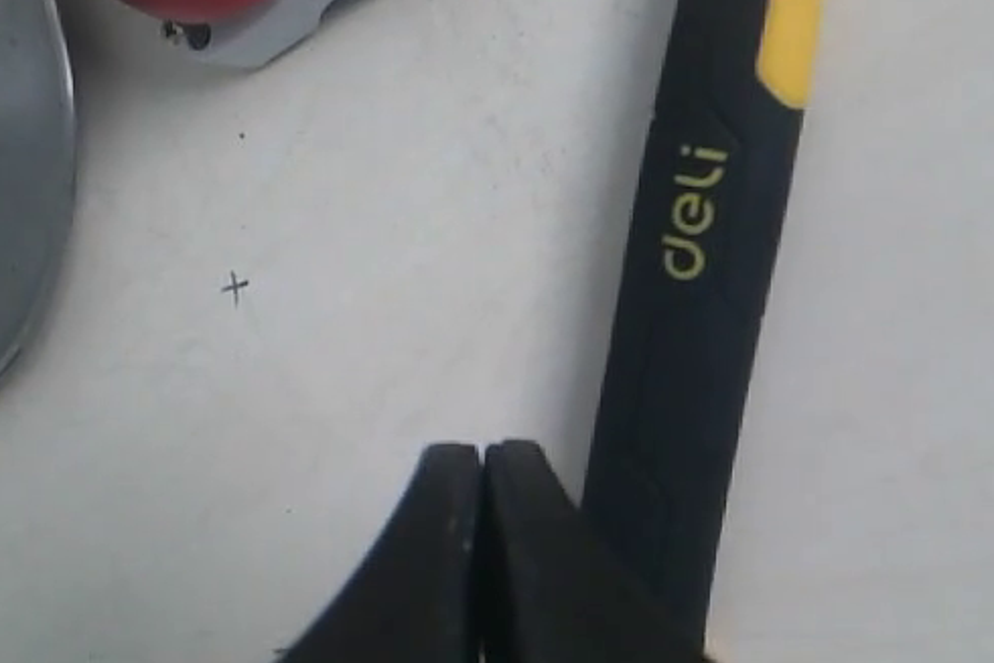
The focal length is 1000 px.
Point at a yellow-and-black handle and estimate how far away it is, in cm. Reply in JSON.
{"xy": [739, 65], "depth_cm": 19.1}
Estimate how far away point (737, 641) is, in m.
0.229
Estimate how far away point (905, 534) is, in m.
0.208
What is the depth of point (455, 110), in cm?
24.6
